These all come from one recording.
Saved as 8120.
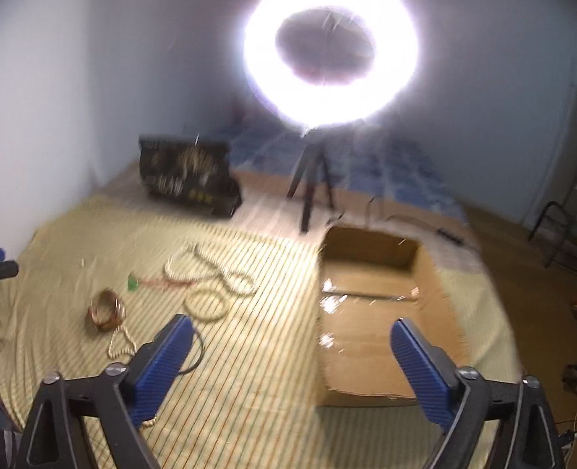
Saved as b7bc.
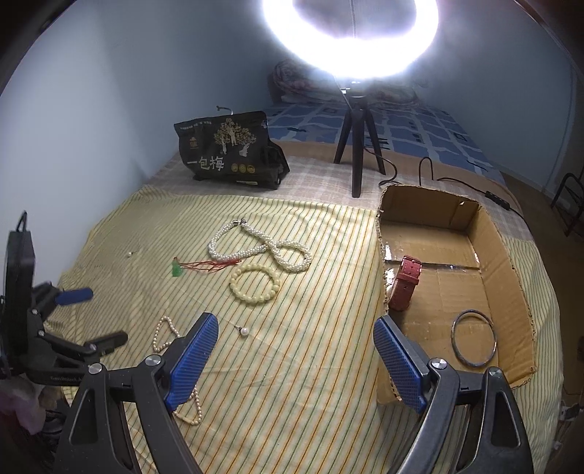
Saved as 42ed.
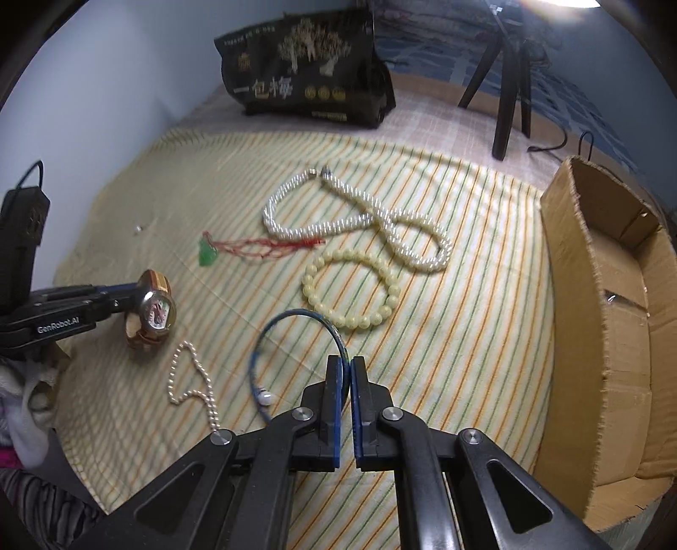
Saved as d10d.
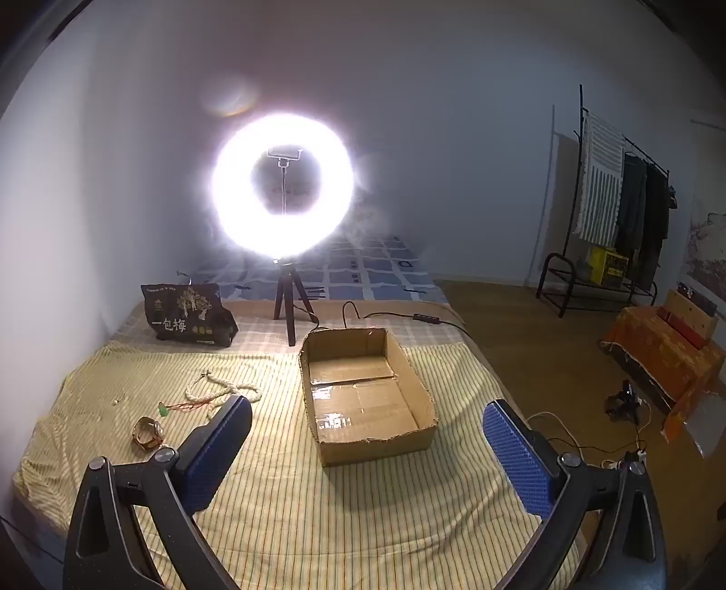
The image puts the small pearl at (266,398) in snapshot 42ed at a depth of 6 inches.
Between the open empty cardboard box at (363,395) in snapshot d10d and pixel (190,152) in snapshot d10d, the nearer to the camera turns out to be the open empty cardboard box at (363,395) in snapshot d10d.
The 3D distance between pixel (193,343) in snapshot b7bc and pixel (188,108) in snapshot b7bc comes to 30 inches.
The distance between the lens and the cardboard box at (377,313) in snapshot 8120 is 13 inches.
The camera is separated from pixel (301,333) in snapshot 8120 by 12 inches.
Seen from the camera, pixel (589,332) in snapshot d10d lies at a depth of 55 inches.
